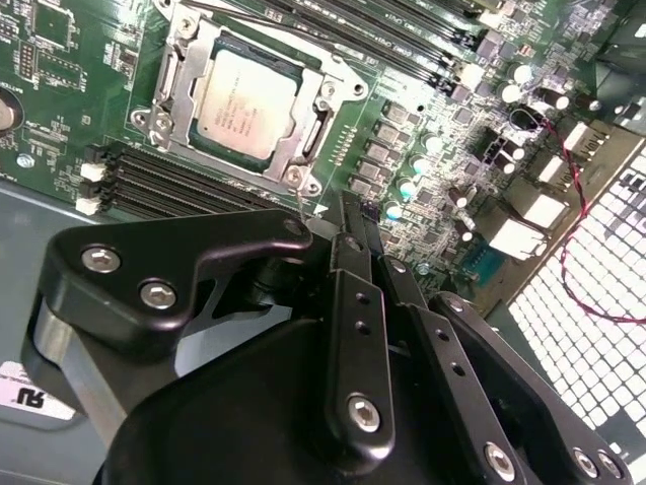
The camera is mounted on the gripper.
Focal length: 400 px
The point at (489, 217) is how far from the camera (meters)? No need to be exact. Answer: Its depth is about 0.22 meters.
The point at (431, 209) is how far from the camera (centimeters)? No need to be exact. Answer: 23 centimeters, roughly.
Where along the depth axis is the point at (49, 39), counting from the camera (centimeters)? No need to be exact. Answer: The camera is 18 centimeters from the point at (49, 39).
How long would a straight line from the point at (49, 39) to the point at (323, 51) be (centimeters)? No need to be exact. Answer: 13 centimeters
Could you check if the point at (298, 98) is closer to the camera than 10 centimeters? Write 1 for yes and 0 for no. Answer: 0
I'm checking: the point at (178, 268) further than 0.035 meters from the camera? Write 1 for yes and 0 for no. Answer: 1
